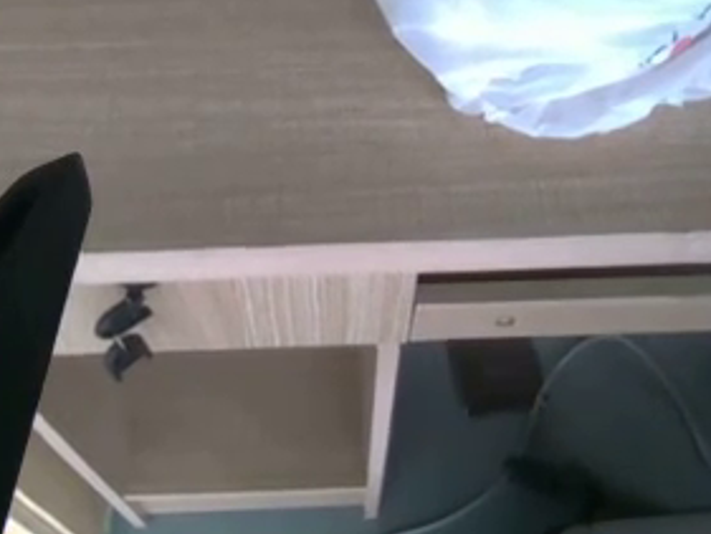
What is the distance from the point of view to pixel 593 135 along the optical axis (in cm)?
42.1

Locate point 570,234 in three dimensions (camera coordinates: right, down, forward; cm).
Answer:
(9.9, -1.5, 38.9)

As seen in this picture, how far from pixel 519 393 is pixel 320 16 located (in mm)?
745

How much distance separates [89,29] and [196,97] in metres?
0.080

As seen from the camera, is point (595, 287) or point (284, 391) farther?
point (284, 391)

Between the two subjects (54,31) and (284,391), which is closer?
(54,31)

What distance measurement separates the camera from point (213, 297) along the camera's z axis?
1.472 feet

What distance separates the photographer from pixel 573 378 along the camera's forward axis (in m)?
1.110

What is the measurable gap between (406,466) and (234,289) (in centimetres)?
66.7

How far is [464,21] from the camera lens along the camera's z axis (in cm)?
37.8

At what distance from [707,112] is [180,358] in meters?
0.716

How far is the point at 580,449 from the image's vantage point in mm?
1064

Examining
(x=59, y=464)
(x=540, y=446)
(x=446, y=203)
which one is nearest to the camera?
(x=446, y=203)

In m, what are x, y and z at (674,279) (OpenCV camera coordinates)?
(0.186, 0.007, 0.495)

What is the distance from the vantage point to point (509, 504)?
3.385ft

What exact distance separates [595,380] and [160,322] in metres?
0.778

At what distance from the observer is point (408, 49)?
401mm

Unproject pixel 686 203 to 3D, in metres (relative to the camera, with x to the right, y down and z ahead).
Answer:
(0.157, -0.030, 0.400)

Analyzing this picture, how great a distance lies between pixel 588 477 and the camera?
1048mm

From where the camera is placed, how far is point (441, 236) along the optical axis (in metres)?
0.387

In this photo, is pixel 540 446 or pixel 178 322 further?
pixel 540 446

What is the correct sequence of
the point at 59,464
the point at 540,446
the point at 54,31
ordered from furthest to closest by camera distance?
the point at 540,446, the point at 59,464, the point at 54,31

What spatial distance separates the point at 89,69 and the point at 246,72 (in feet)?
0.272
